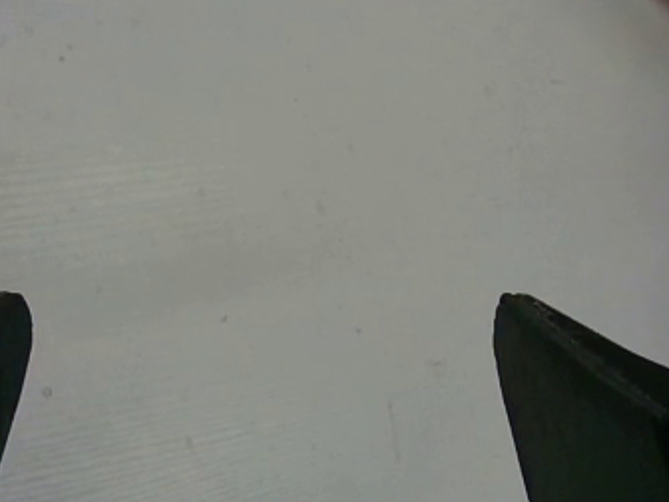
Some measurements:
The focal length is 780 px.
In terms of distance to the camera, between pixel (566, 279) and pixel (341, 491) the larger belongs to pixel (566, 279).
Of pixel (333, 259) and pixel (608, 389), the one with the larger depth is pixel (333, 259).
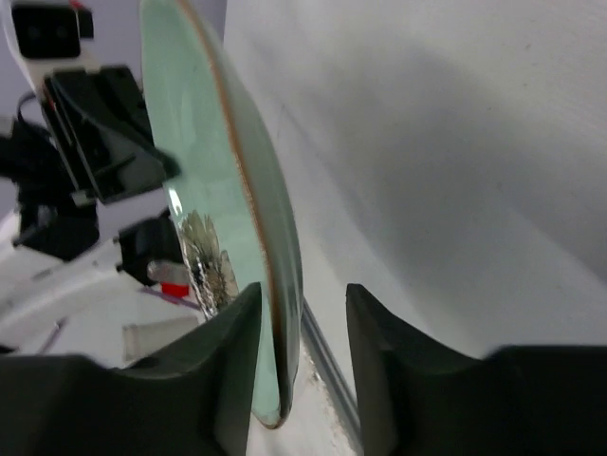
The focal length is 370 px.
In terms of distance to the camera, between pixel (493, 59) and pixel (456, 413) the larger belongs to pixel (493, 59).
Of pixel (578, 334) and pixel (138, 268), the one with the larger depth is pixel (138, 268).
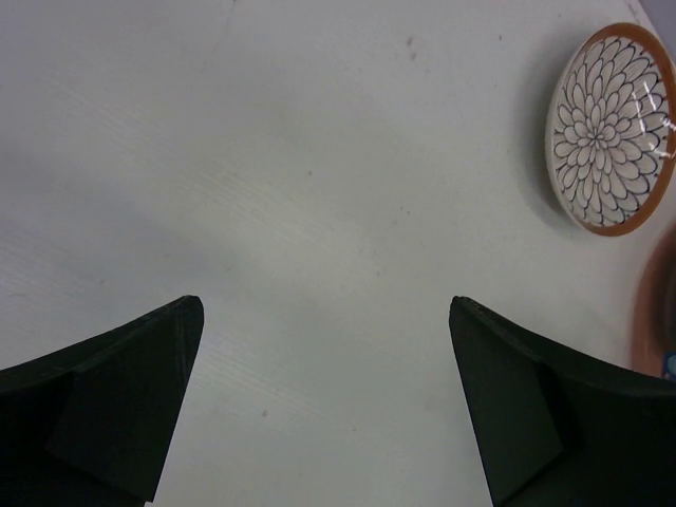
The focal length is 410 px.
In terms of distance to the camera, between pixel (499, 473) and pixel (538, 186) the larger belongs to pixel (538, 186).
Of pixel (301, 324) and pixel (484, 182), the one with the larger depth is pixel (484, 182).
